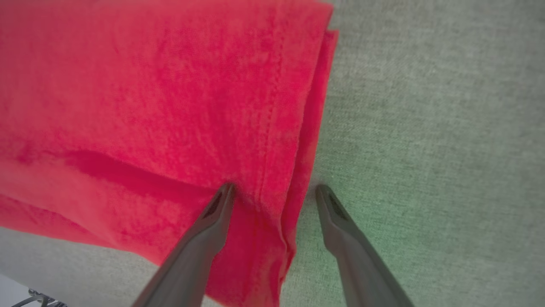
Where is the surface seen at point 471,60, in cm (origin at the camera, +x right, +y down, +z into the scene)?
(7.6, -3.6, 7.9)

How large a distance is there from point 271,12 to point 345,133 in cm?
5.7

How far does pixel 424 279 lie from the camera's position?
99 mm

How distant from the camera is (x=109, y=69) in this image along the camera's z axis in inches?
3.91

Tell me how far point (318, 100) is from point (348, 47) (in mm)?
24

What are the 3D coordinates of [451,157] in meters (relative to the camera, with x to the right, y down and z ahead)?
(0.074, 0.001, 0.086)

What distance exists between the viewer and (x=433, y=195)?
90mm

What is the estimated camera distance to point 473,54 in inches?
3.09

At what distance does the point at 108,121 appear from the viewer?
0.106m

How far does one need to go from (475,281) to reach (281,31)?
14.1 cm

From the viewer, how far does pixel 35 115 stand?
114 millimetres

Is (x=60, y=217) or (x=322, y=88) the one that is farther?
(x=60, y=217)

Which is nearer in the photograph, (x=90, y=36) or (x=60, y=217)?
(x=90, y=36)

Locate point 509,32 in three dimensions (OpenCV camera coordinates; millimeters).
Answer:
(90, -46, 75)

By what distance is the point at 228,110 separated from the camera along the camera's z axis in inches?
3.63

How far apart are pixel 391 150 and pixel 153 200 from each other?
0.372 ft

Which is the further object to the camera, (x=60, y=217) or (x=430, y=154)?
(x=60, y=217)

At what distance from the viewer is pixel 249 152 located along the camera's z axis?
0.093 m

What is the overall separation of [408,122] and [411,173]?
22mm

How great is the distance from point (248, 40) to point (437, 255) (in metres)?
0.126

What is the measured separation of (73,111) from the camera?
0.108 m
